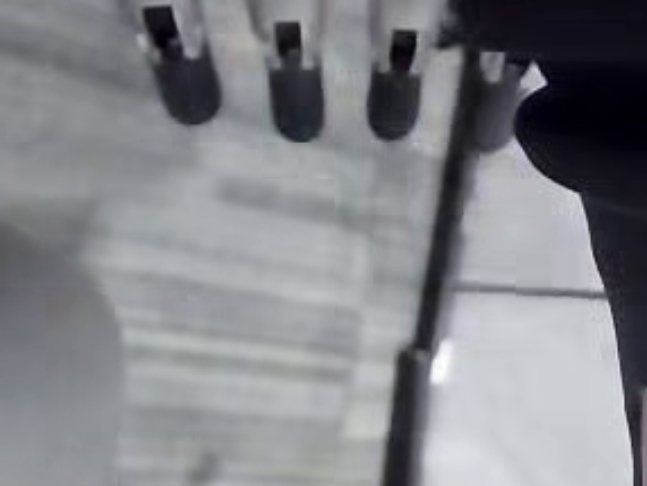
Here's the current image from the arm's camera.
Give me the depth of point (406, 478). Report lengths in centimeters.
69.7 centimeters

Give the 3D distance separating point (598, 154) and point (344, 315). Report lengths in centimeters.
63.3 centimeters

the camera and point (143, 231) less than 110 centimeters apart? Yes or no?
Yes

